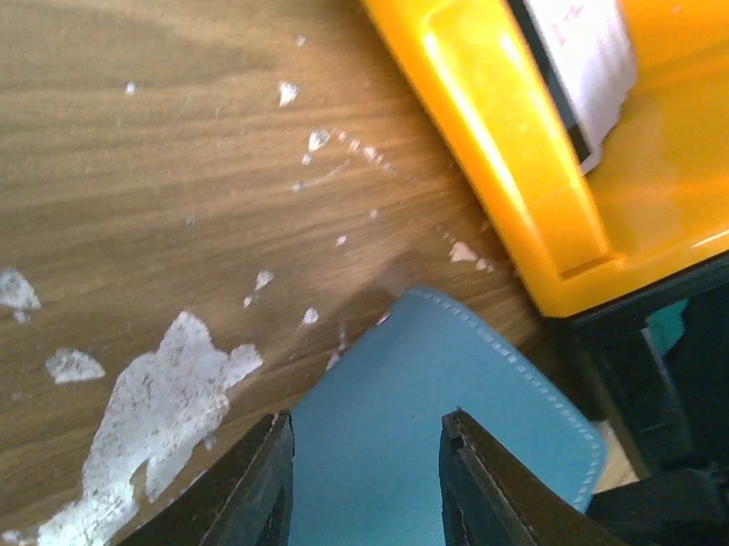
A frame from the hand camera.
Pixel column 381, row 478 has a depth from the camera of 0.111 meters.
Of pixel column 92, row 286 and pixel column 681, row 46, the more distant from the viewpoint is pixel column 681, row 46.
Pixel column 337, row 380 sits 0.128 meters from the camera.
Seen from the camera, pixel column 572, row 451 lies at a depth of 0.126 meters.
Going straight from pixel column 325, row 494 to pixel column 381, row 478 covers 0.014 meters.
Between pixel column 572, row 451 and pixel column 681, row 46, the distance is 0.201 meters.
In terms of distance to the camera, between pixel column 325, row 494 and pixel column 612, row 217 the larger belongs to pixel column 612, row 217.
